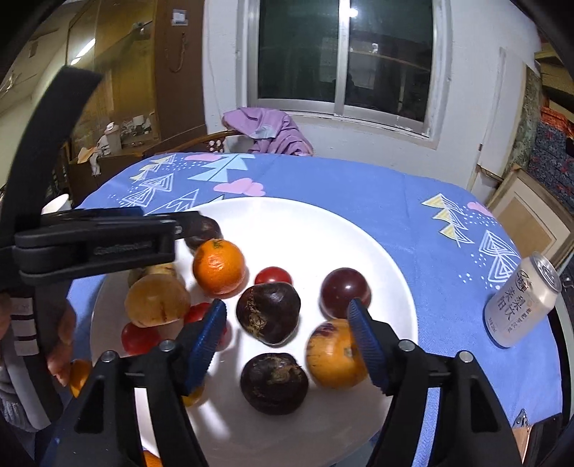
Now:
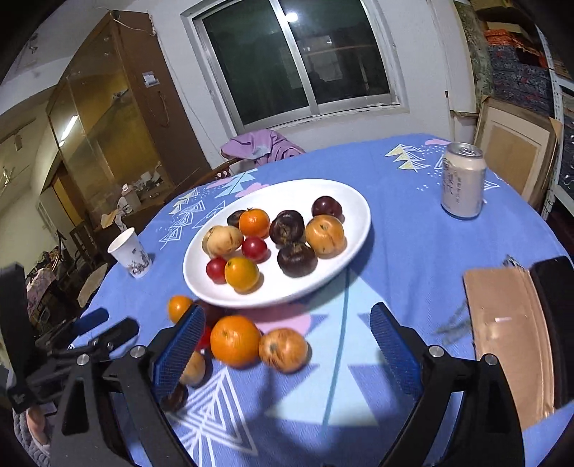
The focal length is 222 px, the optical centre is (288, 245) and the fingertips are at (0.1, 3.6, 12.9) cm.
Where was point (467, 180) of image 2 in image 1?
[533, 313]
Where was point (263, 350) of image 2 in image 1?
out of view
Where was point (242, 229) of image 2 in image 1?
[196, 276]
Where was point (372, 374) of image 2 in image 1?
out of view
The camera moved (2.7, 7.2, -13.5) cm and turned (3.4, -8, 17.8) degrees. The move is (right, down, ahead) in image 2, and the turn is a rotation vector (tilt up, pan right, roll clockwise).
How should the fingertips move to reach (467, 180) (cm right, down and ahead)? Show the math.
Match in image 1: (533, 313)
Lens distortion: too large to triangulate
Depth ≈ 19.4 cm
Right of the camera ≈ 21.7 cm
Down from the camera ≈ -7.9 cm
Offset = (right, down, depth) - fingertips = (21.7, -7.9, 19.4) - (0.1, 3.6, 12.9) = (21.6, -11.5, 6.5) cm
Between the fingers? no
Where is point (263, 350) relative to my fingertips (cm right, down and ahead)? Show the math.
Match in image 1: out of view, so can't triangulate
Depth ≈ 16.7 cm
Right of the camera ≈ -2.1 cm
Down from the camera ≈ 8.7 cm
Offset = (right, down, depth) - fingertips = (-2.1, 8.7, 16.7) - (0.1, 3.6, 12.9) = (-2.2, 5.1, 3.8) cm
Between the fingers? no
